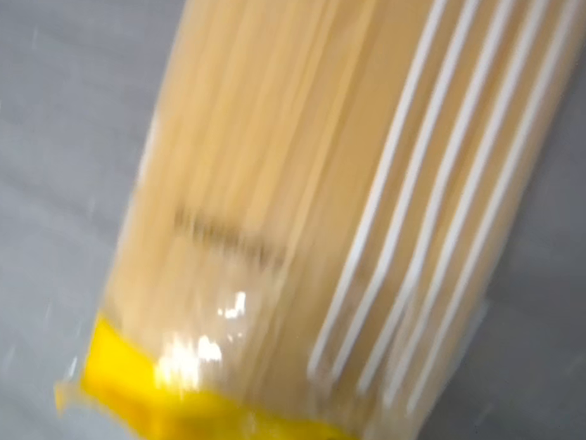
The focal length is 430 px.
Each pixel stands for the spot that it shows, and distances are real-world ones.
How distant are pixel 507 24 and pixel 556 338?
0.215 ft

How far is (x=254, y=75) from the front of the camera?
11.2 centimetres

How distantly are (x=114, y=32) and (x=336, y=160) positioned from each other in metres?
0.079

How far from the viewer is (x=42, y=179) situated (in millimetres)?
131

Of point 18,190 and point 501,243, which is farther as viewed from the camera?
point 18,190

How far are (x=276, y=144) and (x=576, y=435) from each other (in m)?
0.089

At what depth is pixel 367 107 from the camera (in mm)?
105

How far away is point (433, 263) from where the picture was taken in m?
0.103

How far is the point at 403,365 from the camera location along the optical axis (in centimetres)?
10.3

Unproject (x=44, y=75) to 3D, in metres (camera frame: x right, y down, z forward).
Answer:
(-0.082, -0.044, 0.131)

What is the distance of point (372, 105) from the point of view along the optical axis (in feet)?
0.344

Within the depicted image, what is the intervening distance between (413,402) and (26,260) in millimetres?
122

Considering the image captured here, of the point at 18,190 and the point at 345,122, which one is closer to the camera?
the point at 345,122

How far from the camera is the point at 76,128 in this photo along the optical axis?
0.128m

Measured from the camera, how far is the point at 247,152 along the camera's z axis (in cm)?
11.0

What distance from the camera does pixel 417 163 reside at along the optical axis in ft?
0.338

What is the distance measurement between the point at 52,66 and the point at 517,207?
138mm

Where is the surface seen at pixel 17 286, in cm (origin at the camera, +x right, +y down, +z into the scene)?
(-9.2, 2.1, 13.2)

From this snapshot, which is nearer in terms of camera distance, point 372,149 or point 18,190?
point 372,149

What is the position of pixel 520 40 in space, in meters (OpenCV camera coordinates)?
(0.050, -0.037, 0.102)

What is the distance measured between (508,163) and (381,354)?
50 mm
